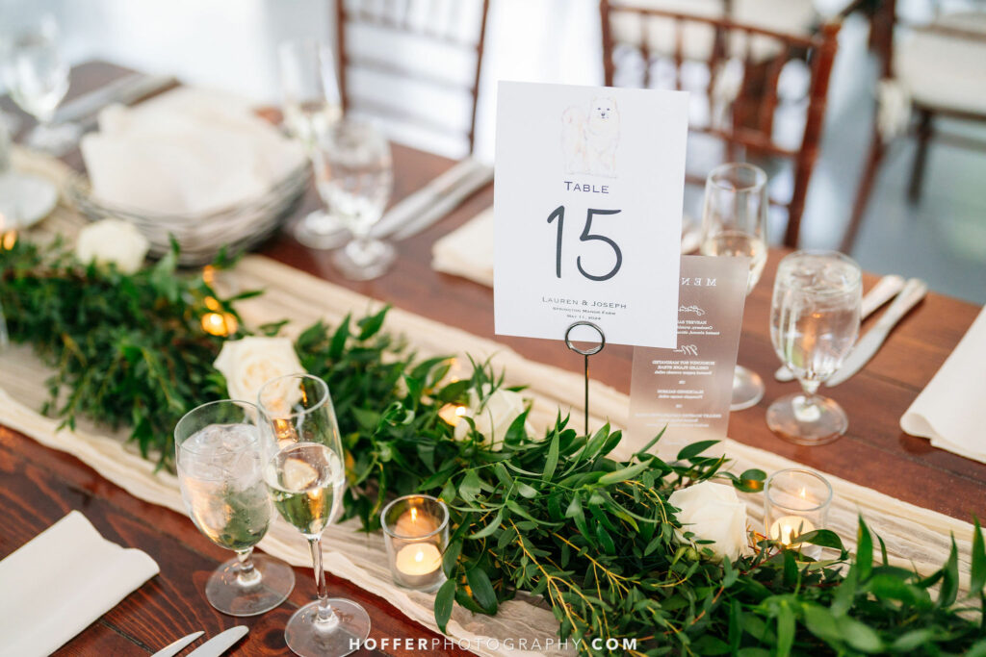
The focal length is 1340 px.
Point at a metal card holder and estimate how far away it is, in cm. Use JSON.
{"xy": [585, 356], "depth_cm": 93.3}
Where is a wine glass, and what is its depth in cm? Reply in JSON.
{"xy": [739, 240], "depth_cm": 110.7}
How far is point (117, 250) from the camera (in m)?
1.17
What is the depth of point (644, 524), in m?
0.88
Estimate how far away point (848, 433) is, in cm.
106.7
